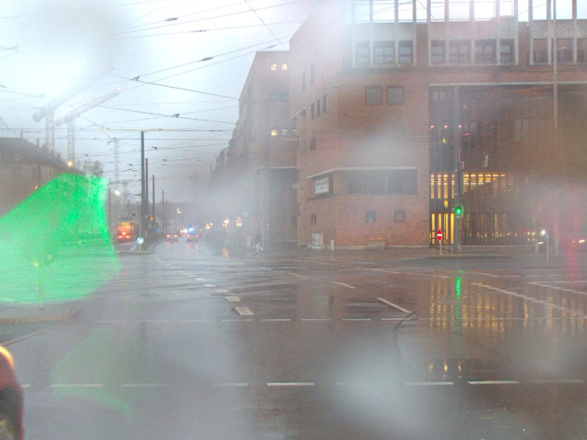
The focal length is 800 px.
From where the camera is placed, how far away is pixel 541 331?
41279 millimetres

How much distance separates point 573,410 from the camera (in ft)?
132

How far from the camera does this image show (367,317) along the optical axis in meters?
14.1

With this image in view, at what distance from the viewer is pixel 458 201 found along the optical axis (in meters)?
58.0

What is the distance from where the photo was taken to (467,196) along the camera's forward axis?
64.3m

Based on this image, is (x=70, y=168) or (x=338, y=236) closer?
(x=70, y=168)

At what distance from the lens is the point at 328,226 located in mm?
69978

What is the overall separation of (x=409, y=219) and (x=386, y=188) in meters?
6.78

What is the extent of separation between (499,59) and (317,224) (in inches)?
858

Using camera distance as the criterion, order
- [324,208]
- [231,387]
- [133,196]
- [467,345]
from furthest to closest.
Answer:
[324,208] → [133,196] → [467,345] → [231,387]

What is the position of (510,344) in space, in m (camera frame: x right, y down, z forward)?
(11.49, 6.31, 41.71)

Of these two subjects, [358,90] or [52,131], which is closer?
[52,131]

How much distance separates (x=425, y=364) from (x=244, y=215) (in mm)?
70432

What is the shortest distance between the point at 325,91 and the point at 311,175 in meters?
9.05

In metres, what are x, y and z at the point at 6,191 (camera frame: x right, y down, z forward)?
(-3.82, -0.36, 10.96)

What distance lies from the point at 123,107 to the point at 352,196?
55766 millimetres

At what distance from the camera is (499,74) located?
65.4m

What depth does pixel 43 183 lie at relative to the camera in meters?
11.1

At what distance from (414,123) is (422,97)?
7.14ft

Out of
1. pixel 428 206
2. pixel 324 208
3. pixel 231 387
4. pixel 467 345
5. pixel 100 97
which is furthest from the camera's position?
pixel 324 208

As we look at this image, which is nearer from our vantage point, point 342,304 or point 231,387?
point 231,387

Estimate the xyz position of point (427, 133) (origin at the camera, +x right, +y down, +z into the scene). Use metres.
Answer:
(11.13, -6.84, 65.93)

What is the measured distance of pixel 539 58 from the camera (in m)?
69.7
